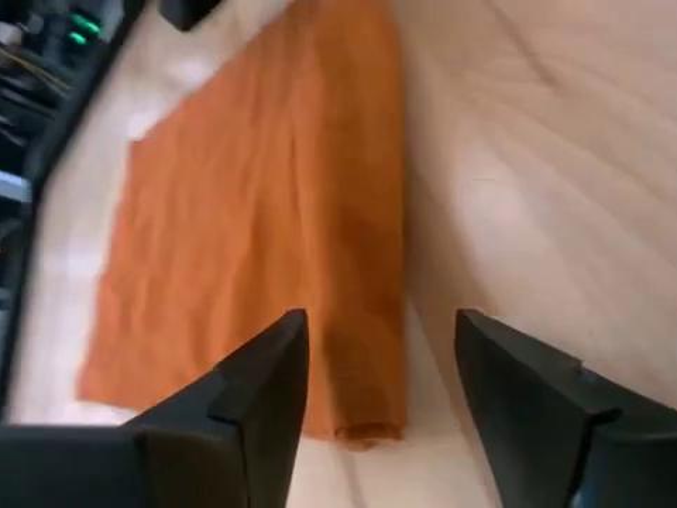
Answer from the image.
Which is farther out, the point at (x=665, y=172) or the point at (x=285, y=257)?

Farther: the point at (x=285, y=257)

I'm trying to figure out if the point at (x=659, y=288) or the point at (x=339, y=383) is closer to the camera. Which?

It's the point at (x=659, y=288).

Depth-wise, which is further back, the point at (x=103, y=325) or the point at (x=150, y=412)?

Probably the point at (x=103, y=325).

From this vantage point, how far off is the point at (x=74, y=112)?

24.6 in, roughly.

